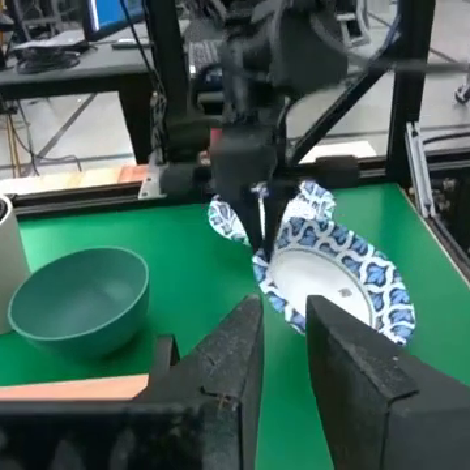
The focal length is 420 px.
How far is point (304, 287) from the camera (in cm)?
43.4
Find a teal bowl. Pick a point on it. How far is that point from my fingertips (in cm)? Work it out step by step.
Where the fingertips would meet: at (285, 313), depth ~ 11.0 cm
Teal bowl: at (78, 304), depth ~ 51.0 cm
Forward = object depth - fingertip depth = 51.0 - 11.0 = 40.0 cm
Right of the fingertips ~ -21.3 cm
Down from the fingertips ~ 6.0 cm
Straight-line distance = sqrt(forward**2 + right**2 + down**2) = sqrt(40.0**2 + (-21.3)**2 + 6.0**2) = 45.7 cm
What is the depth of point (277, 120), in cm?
37.4
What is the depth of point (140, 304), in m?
0.447
